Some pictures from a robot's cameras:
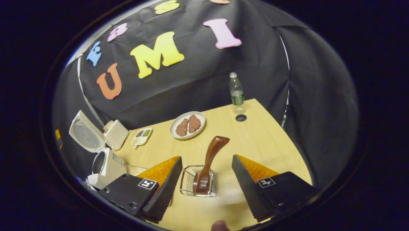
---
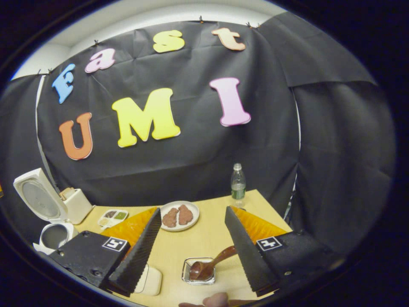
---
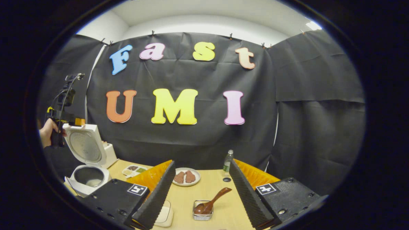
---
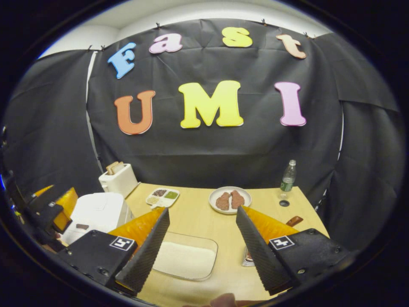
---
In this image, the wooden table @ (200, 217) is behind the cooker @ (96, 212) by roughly 24.3 centimeters.
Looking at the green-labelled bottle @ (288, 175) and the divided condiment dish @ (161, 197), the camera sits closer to the green-labelled bottle.
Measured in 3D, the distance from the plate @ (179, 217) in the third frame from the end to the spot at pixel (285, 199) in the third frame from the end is 79.6 centimeters.
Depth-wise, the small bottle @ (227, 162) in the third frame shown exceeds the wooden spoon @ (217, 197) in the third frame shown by 33.9 centimeters.
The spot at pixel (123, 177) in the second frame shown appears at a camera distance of 67.8 centimeters.
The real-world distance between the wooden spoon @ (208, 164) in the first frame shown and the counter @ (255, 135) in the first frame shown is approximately 25.2 centimeters.
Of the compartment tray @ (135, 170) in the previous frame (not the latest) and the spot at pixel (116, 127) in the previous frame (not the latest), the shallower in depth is the compartment tray @ (135, 170) in the previous frame (not the latest).
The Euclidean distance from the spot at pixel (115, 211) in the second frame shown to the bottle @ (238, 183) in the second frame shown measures 65.1 centimeters.
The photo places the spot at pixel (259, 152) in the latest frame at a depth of 75.4 centimeters.
